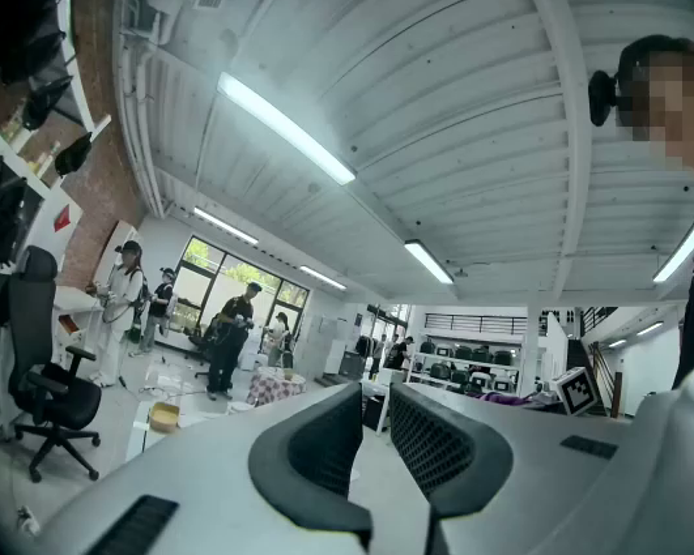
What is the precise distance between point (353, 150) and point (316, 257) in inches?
100.21

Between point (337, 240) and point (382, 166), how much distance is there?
72.33 inches

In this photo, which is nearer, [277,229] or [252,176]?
[252,176]

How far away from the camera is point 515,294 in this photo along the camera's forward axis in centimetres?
316.7

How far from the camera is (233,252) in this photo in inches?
192.12

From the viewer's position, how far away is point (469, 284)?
3.569 meters

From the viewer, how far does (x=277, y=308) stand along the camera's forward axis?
5518mm

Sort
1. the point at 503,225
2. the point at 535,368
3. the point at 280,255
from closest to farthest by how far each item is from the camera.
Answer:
the point at 503,225
the point at 535,368
the point at 280,255

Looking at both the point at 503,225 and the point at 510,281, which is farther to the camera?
the point at 510,281

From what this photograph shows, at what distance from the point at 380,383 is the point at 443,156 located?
3.405m

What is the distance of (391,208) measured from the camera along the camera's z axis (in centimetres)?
235.2

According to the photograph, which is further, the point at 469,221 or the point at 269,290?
the point at 269,290

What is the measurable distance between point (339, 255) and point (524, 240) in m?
3.235

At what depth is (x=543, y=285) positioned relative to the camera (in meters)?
2.620

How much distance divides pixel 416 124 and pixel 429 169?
1.534 feet

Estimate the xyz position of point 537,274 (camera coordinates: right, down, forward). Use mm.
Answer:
(3172, -95, 2438)

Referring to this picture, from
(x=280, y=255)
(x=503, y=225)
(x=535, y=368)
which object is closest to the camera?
(x=503, y=225)

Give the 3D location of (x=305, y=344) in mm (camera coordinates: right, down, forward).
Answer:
(-1183, 1829, 5314)

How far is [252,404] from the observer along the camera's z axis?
6.588 ft

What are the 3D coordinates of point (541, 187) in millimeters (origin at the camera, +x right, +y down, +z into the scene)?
(1779, -898, 1256)

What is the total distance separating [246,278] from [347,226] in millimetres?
3607

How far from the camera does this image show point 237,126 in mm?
1724

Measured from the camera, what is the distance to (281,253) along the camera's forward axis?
197.76 inches
